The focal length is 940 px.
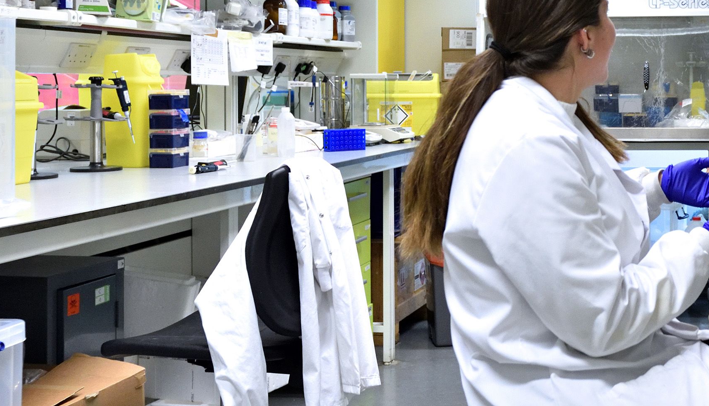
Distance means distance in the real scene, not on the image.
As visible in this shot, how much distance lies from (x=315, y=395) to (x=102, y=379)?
478mm

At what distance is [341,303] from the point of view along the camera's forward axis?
2.31 meters

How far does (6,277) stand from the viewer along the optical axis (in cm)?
246

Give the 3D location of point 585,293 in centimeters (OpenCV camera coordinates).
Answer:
(29, 11, 115)

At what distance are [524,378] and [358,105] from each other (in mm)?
3738

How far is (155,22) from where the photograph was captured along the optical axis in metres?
3.39

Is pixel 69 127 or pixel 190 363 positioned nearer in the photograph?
pixel 190 363

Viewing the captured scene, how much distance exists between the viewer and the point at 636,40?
16.1ft

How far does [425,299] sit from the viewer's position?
15.4ft

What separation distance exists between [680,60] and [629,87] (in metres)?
0.31

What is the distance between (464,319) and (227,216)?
1.72m

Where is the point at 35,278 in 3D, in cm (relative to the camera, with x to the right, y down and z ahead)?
(-77, 18, 240)

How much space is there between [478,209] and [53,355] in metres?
1.54

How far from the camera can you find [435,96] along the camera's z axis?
4694 millimetres

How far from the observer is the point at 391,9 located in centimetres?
550

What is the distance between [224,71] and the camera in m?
3.47

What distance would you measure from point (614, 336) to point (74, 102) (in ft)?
8.37

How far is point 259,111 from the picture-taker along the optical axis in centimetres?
369

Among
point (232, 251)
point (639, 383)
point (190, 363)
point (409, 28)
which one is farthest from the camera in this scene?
point (409, 28)

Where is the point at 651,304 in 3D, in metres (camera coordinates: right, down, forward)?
(0.38, 0.13, 1.20)

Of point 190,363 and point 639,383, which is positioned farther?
point 190,363

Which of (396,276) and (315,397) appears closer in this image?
(315,397)

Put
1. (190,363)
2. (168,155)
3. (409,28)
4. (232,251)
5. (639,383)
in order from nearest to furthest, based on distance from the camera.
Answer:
(639,383) < (232,251) < (190,363) < (168,155) < (409,28)
